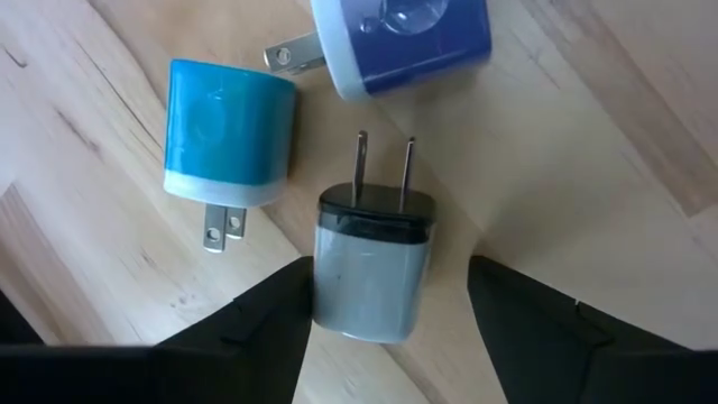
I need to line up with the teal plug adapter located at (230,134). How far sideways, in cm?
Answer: left: 4.0 centimeters
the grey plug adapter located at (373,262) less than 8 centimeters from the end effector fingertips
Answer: yep
